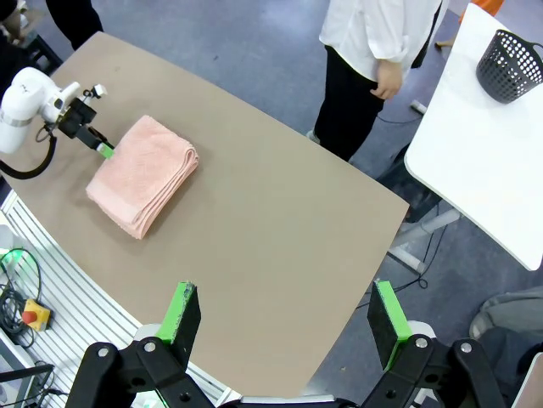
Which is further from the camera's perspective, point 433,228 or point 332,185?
point 433,228

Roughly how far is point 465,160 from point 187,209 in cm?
79.5

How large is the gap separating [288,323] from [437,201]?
1.18 metres

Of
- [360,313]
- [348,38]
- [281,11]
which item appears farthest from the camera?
[281,11]

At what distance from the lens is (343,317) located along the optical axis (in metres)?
0.65

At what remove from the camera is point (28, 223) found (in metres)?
0.80

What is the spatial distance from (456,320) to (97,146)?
1.93m

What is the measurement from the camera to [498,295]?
1.41 metres

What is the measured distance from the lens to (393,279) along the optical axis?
5.174 ft

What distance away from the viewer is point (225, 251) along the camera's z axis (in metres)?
0.68

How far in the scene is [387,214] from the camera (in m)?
0.72

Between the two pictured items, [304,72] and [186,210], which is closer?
[186,210]

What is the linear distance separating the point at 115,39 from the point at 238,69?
113.1cm

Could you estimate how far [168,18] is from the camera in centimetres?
202.8

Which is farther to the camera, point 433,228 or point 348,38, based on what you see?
point 433,228

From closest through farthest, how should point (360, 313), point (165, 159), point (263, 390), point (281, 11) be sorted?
point (263, 390) < point (165, 159) < point (360, 313) < point (281, 11)

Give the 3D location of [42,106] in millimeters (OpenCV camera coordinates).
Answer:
(-513, -229, 520)

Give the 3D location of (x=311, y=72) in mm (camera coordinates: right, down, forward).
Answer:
(262, -911, 1901)

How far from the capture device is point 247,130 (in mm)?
763

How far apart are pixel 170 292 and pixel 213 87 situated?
55.2 centimetres

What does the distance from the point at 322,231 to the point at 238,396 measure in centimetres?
48.0

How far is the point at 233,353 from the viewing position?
2.012 ft

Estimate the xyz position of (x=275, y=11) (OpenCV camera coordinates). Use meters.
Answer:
(0.022, -1.560, 2.076)
